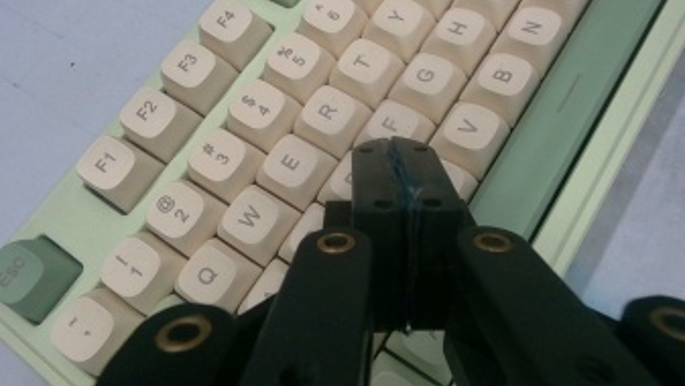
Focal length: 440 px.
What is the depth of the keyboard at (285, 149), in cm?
13.2
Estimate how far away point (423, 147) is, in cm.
11.0
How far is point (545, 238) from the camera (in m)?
0.114
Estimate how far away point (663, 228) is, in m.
0.130
